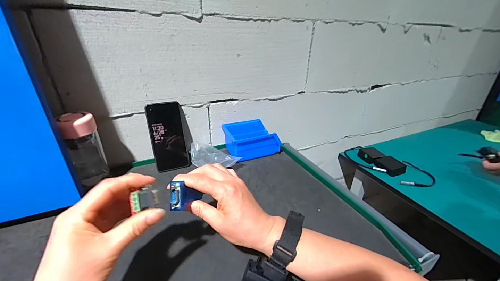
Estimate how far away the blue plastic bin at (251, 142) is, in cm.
60.4
